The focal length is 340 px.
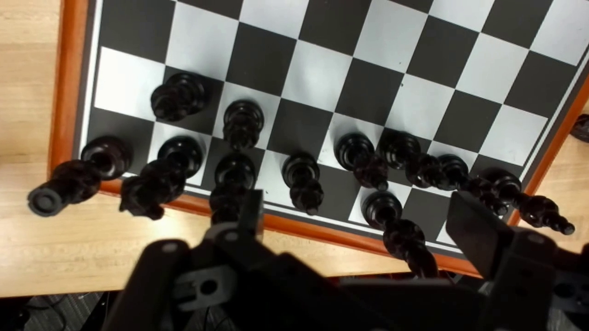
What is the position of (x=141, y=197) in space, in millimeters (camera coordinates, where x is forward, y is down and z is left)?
(164, 15, 74)

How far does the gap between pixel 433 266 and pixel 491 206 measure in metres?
0.053

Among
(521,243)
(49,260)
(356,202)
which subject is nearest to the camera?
(521,243)

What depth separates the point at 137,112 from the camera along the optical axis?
0.753 feet

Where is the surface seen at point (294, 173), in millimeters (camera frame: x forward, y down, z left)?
(234, 5, 0)

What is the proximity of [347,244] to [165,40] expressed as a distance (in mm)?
202

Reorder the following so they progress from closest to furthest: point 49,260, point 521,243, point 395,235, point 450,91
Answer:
point 521,243, point 395,235, point 450,91, point 49,260

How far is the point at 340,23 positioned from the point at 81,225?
10.01 inches

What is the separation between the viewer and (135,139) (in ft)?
0.775

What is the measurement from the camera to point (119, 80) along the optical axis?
222 millimetres

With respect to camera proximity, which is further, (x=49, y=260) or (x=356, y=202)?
(x=49, y=260)

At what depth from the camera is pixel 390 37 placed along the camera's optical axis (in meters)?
0.223

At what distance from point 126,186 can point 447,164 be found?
21.1cm

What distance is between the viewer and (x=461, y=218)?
0.149 metres

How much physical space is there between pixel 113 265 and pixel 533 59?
1.194 feet

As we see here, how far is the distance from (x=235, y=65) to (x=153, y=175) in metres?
0.089

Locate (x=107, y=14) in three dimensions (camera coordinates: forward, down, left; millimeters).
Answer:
(209, -93, 115)

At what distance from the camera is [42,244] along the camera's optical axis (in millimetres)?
279

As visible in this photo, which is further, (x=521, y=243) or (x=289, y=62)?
(x=289, y=62)

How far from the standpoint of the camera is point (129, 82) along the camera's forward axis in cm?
22.3

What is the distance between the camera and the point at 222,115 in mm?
233

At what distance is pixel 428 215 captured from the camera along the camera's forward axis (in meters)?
0.270

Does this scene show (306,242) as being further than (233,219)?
Yes
